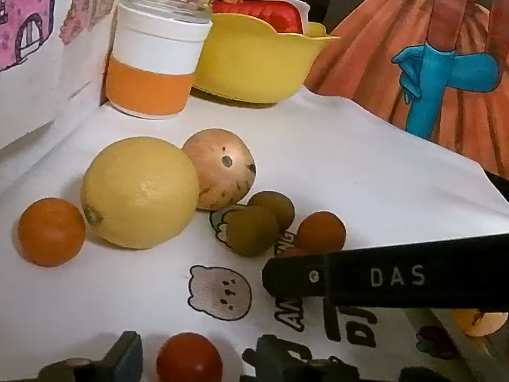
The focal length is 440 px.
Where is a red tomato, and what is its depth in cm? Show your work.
Position in the image: (189, 365)
Endpoints: (156, 365), (222, 369)
Size in the image = sqrt((222 - 156)^2 + (369 - 365)^2) = 66 px
Real size ≈ 2.4 cm
Distance from the camera = focal length * real size / size in the image = 440 * 2.4 / 66 = 16.0 cm
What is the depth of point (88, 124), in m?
0.345
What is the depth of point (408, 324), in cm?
23.0
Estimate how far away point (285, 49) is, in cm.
40.8
